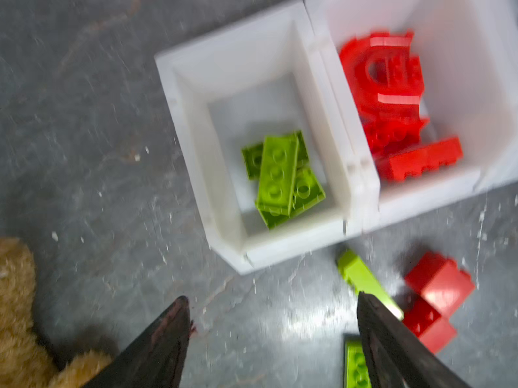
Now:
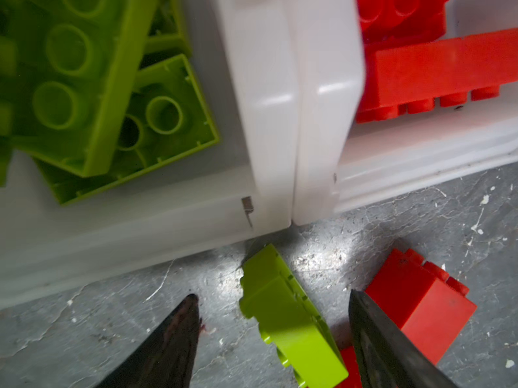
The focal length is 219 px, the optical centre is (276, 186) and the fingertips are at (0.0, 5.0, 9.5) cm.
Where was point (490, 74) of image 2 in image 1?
[446, 155]
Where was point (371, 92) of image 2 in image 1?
[389, 173]
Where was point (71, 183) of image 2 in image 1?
[272, 220]
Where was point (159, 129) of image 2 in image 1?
[302, 196]
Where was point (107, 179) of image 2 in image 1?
[282, 218]
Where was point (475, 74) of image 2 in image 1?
[438, 157]
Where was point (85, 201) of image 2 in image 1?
[275, 228]
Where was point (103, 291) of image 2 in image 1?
[269, 275]
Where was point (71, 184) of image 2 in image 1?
[272, 221]
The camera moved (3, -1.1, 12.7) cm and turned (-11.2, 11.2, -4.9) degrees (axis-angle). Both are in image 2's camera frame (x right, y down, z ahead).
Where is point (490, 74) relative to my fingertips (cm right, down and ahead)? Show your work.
Match in image 1: (446, 155)
Lens distortion: small
Corrected for the turn = (446, 155) rotated by (11.2, -11.2, 4.9) degrees = (394, 128)
Parallax in x = 394 - 490 = -96 px
Pixels from centre = 394 - 276 = 118 px
Depth = (focal length * move right - pixels from centre * move ahead) / parallax = (219 * 3 - 118 * 12.7) / (-96) = (657 - 1498.6) / (-96) = -841.6 / (-96) = 8.8 cm
Right of the camera ≈ 8.6 cm
Down from the camera ≈ -4.2 cm
From the fingertips = (right, down, depth) - fingertips = (8.6, -4.2, 8.8) - (0.0, 5.0, 9.5) = (8.6, -9.2, -0.7) cm
Would closing now pinch that exact spot? no
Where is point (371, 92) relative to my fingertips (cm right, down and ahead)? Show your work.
Match in image 1: (389, 173)
Lens distortion: small
Corrected for the turn = (389, 173) rotated by (11.2, -11.2, 4.9) degrees = (344, 139)
Parallax in y = 139 - 92 = 47 px
Pixels from centre = 139 - 186 = -47 px
Depth = (focal length * move down - pixels from centre * move ahead) / parallax = (219 * (-1.1) - (-47) * 12.7) / 47 = (-240.9 - (-596.9)) / 47 = 356 / 47 = 7.6 cm
Right of the camera ≈ 3.3 cm
Down from the camera ≈ -3.1 cm
From the fingertips = (right, down, depth) - fingertips = (3.3, -3.1, 7.6) - (0.0, 5.0, 9.5) = (3.3, -8.1, -1.9) cm
Would closing now pinch that exact spot? no
